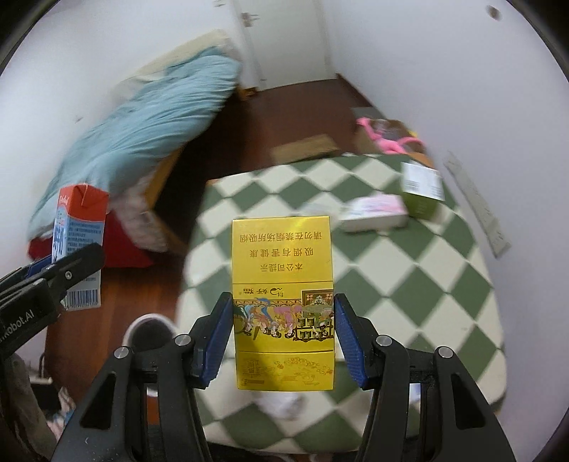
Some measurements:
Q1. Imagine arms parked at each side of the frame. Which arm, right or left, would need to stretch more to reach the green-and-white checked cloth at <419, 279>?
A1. left

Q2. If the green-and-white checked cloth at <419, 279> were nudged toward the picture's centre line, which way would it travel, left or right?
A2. left

